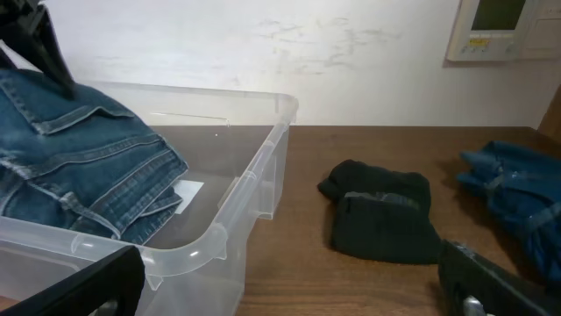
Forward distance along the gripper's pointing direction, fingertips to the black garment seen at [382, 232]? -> 17.4 centimeters
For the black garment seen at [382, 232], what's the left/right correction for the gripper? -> right by 11.2 centimeters
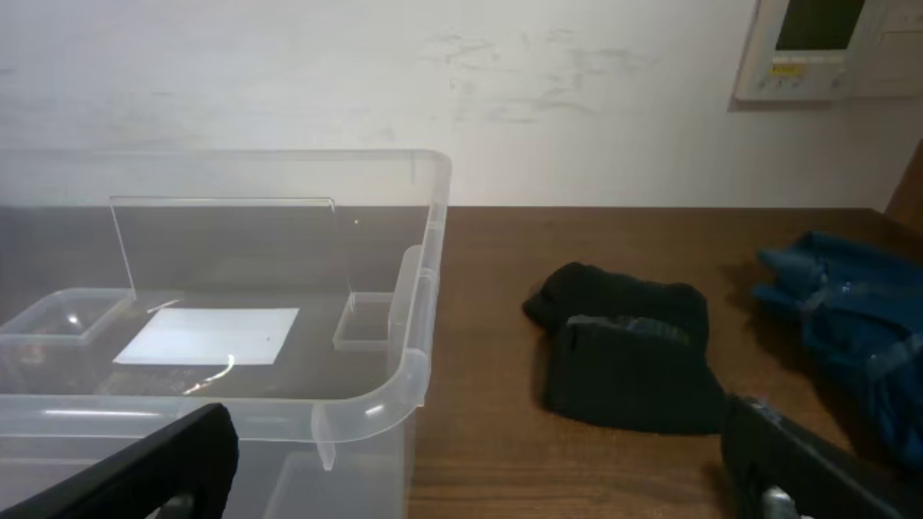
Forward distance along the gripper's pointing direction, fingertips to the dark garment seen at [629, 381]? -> 17.4 centimeters
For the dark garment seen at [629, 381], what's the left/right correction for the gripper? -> right by 11.2 centimeters
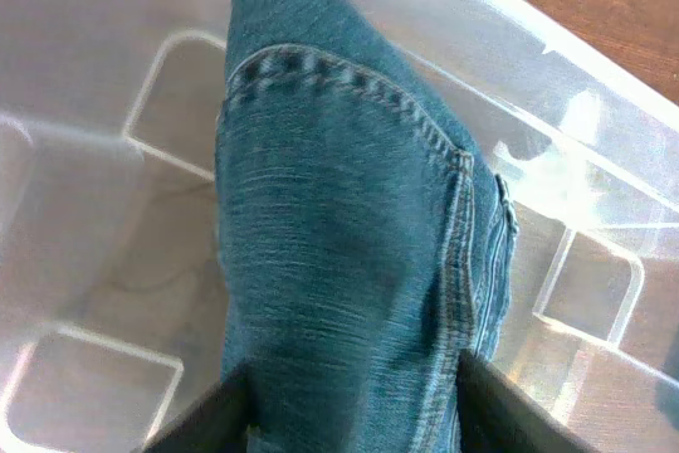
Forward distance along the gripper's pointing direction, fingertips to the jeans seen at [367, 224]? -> 1.0 centimeters
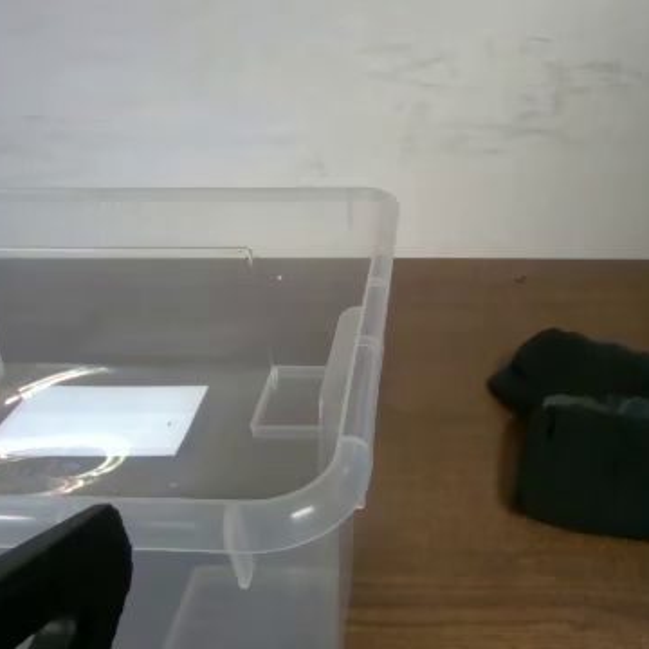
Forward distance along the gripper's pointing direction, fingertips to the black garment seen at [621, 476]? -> 17.4 centimeters
